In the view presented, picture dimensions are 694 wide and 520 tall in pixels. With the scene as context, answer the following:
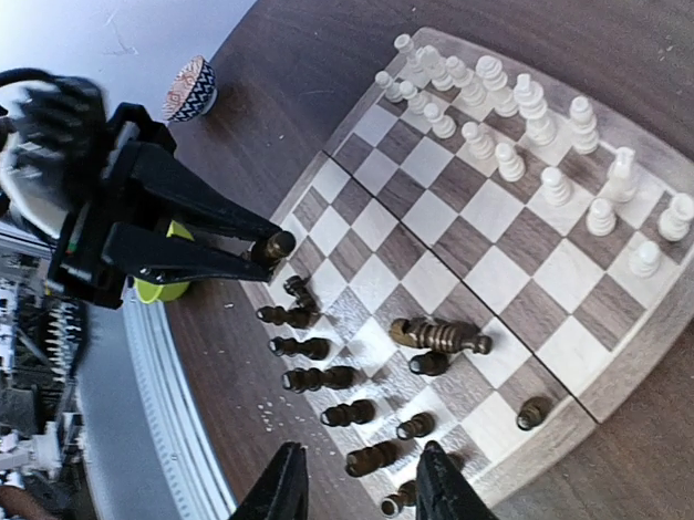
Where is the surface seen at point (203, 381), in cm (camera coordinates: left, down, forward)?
(16.5, 13.9, 39.6)

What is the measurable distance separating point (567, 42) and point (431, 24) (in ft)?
0.444

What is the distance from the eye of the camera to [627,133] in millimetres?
168

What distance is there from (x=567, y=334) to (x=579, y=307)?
0.016 metres

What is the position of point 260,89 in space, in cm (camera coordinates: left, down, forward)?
(11.5, -22.6, 45.6)

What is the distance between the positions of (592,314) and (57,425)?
1.217 meters

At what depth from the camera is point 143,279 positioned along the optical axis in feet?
0.571

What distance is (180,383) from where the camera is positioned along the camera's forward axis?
0.425 meters

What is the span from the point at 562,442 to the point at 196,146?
1.894 ft

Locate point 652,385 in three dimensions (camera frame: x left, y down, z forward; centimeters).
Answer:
(-17.1, 7.1, 15.4)

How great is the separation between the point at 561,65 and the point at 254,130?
351 millimetres

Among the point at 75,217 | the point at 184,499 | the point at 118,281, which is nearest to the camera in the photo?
the point at 75,217

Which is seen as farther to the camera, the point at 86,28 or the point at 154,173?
the point at 86,28

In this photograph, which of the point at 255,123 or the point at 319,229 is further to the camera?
the point at 255,123

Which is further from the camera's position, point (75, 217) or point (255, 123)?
point (255, 123)

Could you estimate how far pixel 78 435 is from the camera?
0.693 meters

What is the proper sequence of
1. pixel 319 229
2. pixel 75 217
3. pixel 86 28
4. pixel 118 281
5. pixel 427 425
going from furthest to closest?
pixel 86 28, pixel 319 229, pixel 427 425, pixel 118 281, pixel 75 217

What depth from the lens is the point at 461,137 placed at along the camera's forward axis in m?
0.237

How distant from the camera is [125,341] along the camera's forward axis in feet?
1.836

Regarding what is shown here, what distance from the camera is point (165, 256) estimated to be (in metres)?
0.151

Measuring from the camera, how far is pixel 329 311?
0.897 feet

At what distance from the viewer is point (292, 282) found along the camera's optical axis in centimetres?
28.3

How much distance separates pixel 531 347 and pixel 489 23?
26.8 cm
